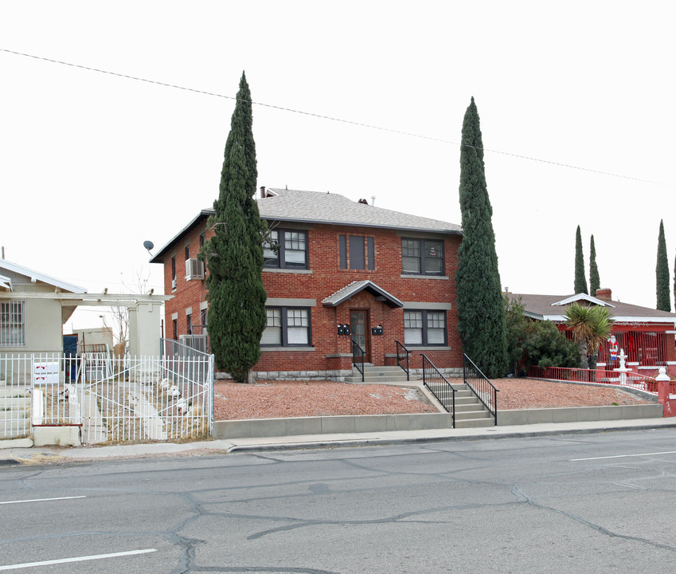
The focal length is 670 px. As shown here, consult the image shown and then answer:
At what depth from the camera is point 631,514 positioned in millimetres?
7840

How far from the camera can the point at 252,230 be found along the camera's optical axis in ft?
74.1

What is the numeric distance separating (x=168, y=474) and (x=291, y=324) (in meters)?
13.9

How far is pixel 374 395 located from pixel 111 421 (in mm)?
7393

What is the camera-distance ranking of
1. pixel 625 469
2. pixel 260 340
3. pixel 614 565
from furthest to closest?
pixel 260 340
pixel 625 469
pixel 614 565

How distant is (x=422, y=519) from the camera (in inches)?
300

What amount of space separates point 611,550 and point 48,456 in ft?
35.0

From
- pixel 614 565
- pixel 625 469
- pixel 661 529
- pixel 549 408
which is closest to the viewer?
pixel 614 565

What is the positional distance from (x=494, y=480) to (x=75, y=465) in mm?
7655

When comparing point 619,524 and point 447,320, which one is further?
point 447,320

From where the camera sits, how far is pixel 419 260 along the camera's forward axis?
27.6 metres

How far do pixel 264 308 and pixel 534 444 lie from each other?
10.6 meters

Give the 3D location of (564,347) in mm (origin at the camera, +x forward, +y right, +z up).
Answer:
(27578, 9277, -2466)

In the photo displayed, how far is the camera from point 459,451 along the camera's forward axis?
47.3ft

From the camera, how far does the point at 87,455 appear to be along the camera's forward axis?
13312 millimetres

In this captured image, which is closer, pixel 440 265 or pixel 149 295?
pixel 149 295

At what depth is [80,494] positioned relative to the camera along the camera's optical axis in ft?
30.6

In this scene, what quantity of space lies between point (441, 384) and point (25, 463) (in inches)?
482

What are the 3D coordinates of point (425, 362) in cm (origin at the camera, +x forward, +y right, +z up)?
(2673, 348, -299)

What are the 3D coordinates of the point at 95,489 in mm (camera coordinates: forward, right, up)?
(9812, -3545, -2946)

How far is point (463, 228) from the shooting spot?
27234 mm

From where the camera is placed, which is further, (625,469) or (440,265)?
(440,265)

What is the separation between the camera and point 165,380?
65.4 feet
